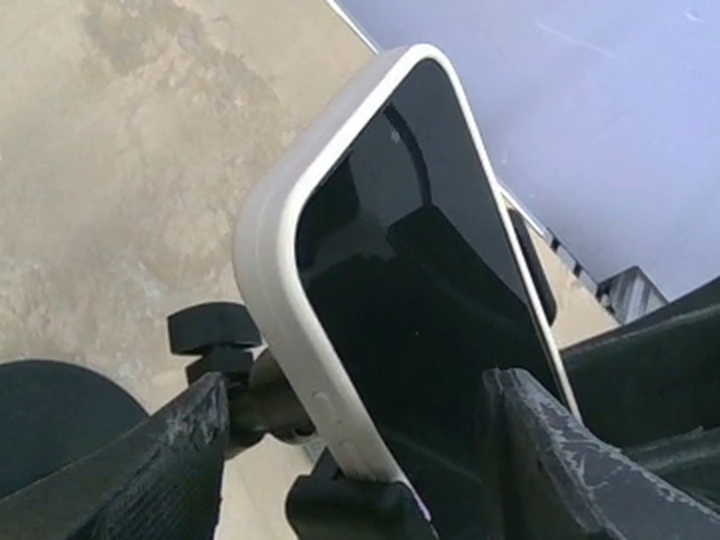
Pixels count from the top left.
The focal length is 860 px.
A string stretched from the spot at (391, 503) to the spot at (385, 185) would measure 0.056 m.
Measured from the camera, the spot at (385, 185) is 0.157 m away.
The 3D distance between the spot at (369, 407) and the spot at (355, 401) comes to 0.004 m.
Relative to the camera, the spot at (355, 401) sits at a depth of 0.145 m.
